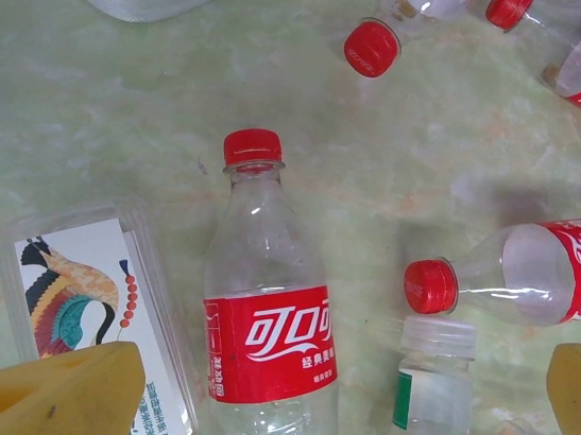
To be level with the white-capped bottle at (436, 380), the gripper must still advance 82 mm.
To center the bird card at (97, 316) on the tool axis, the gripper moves 97 mm left and 43 mm down.
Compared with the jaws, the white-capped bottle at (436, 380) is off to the right.
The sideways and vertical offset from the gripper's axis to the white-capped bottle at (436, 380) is 49 mm right and 116 mm down.
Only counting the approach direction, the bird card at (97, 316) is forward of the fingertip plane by 50 mm.
